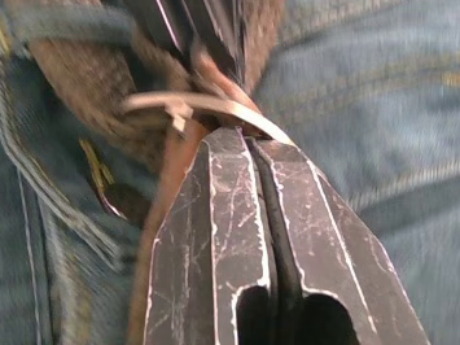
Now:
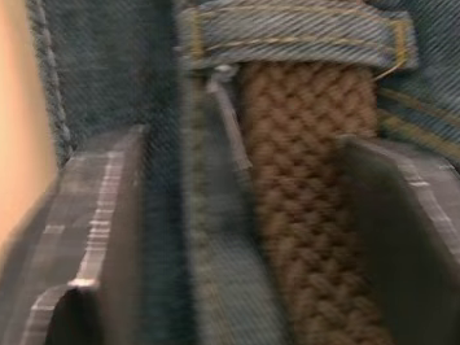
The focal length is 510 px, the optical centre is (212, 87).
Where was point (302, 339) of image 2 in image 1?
out of view
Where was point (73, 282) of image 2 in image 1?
on the gripper
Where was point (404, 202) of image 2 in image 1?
on the gripper
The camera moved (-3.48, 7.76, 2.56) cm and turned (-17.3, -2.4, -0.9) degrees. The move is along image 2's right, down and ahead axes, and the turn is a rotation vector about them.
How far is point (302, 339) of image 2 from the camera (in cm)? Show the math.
Match in image 1: out of view, so can't triangulate
Depth ≈ 8.5 cm
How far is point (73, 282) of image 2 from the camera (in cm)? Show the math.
Match in image 1: it moves with the camera, so can't triangulate
Depth ≈ 5.7 cm
